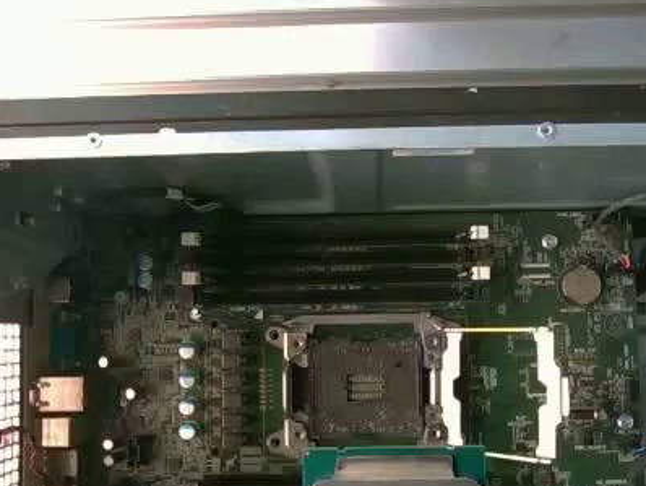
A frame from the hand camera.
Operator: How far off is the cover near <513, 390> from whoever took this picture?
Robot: 12.8 inches
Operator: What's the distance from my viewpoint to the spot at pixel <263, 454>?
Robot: 13.0 inches
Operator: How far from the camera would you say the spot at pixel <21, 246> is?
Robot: 10.7 inches
